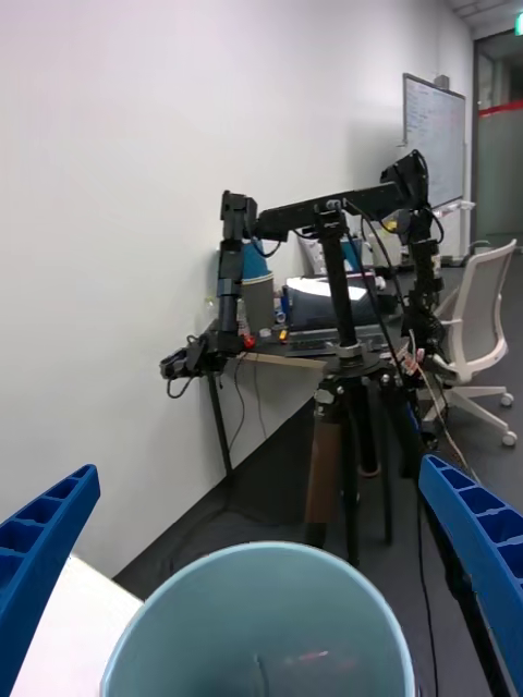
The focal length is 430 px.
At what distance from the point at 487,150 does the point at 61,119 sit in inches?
243.95

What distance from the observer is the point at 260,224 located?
66.4 cm

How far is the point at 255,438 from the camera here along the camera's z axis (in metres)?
2.207

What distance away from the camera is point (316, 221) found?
65.8 centimetres

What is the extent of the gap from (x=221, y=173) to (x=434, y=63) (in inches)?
137.86

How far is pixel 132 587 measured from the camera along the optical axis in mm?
1540

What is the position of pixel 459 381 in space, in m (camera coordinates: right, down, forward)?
(0.928, 0.137, 1.956)

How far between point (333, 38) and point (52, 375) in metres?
2.478

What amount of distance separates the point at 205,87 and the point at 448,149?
274.5 centimetres

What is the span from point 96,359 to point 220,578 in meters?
1.231

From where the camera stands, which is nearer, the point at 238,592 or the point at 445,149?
the point at 238,592

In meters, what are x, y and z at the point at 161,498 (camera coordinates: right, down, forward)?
(-0.380, 0.585, 1.706)

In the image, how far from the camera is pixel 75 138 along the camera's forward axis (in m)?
1.280

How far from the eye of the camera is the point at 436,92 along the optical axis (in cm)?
316.5

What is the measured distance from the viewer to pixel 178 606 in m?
0.283

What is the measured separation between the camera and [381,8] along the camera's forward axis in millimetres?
2964

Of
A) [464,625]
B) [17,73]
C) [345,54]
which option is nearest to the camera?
[17,73]

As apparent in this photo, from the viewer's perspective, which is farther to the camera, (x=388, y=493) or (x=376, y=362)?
(x=388, y=493)

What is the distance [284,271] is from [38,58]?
1.408m

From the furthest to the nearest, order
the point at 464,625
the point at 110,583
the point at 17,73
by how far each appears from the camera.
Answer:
the point at 464,625
the point at 17,73
the point at 110,583

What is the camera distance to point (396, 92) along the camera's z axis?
330.1 cm

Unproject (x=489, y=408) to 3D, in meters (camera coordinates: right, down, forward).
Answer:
(1.296, 0.318, 2.366)

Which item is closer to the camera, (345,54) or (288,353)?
(288,353)
